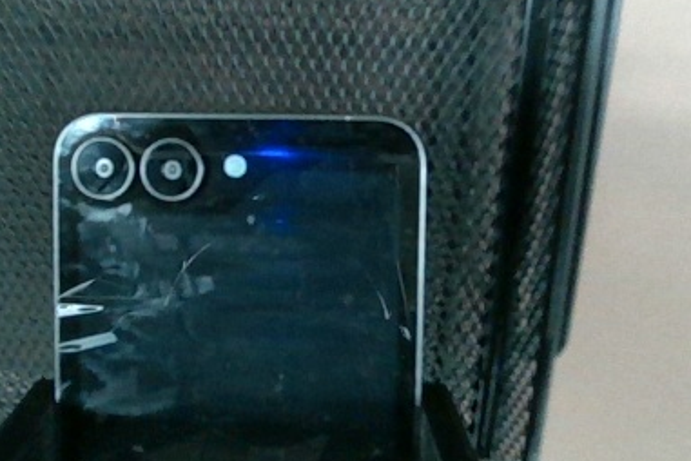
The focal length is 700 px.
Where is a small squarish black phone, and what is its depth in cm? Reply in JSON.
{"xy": [238, 298], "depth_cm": 14.4}
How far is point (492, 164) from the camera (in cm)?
16.0
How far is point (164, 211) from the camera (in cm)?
14.3
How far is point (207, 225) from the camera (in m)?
0.143
